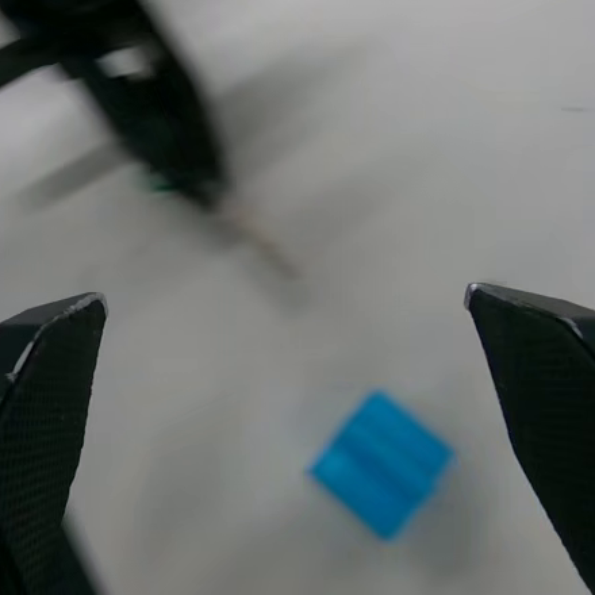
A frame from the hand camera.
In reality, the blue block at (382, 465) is 0.029m wide.
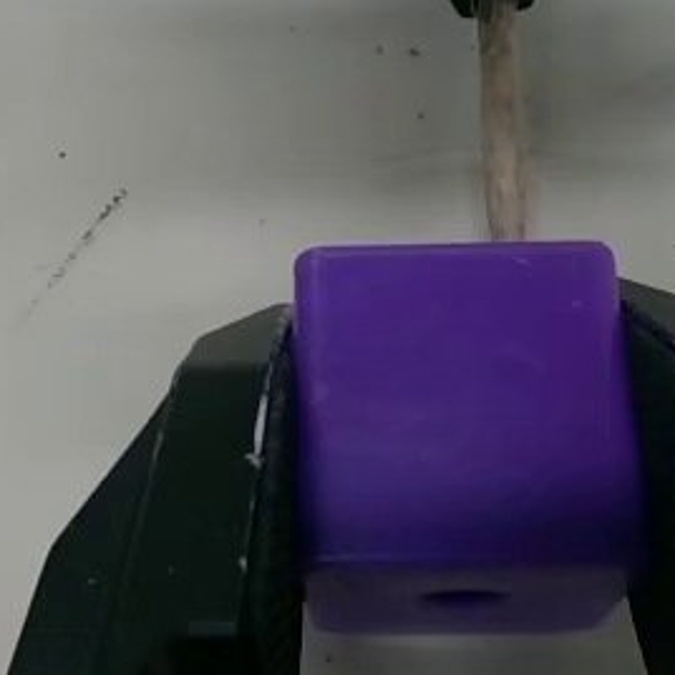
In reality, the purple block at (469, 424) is 0.027m wide.
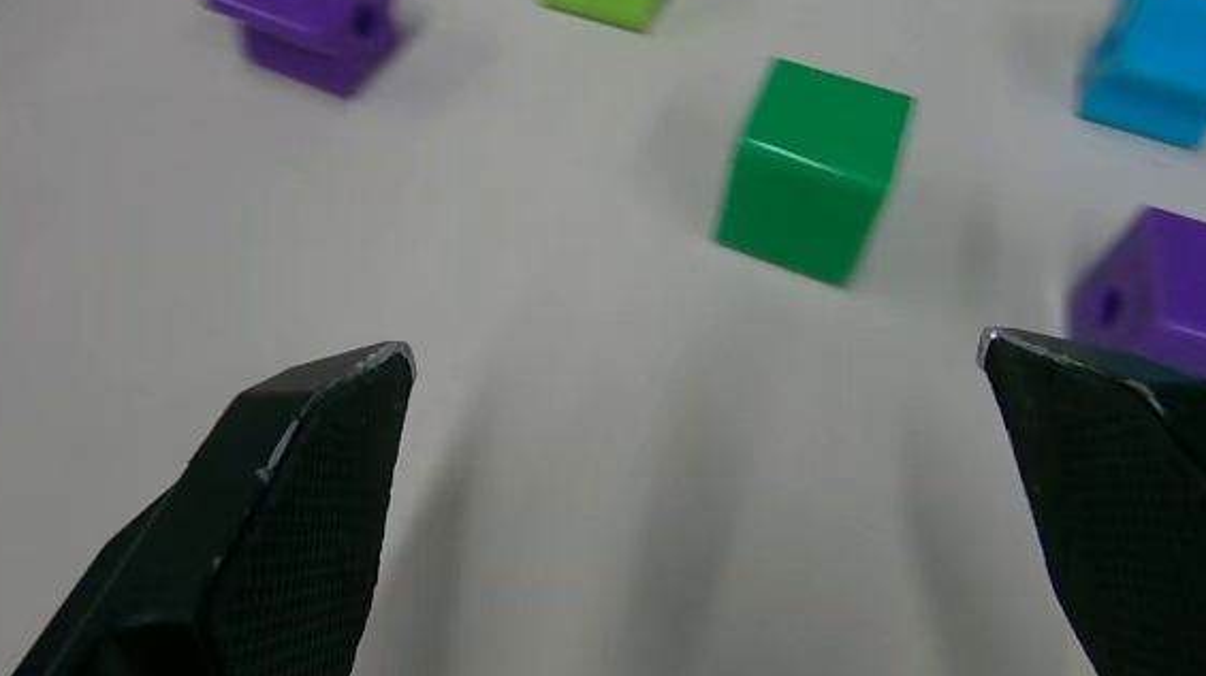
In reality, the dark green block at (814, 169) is 0.027m wide.
